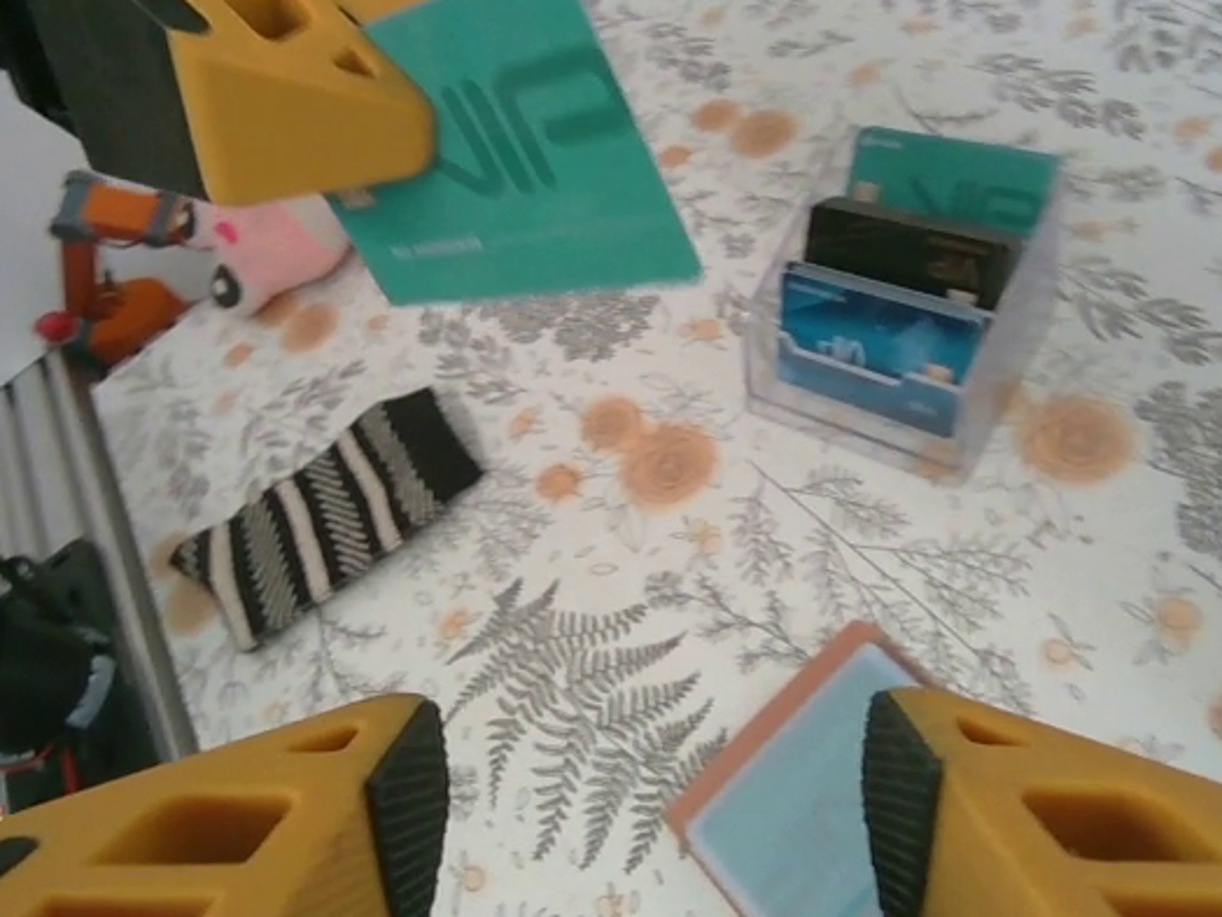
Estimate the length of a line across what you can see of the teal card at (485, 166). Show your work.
Real size ≈ 5.3 cm
Endpoints: (415, 7), (542, 293)
Size in the image = √((542 − 415)² + (293 − 7)²) = 313 px
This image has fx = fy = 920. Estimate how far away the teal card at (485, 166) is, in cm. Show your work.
Distance from the camera = focal length × real size ÷ size in the image = 920 × 5.3 ÷ 313 = 15.6 cm
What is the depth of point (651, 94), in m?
0.596
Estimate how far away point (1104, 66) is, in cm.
47.3
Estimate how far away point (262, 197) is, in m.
0.159
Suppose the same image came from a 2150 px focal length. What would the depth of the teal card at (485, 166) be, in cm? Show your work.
Distance from the camera = focal length × real size ÷ size in the image = 2150 × 5.3 ÷ 313 = 36.4 cm
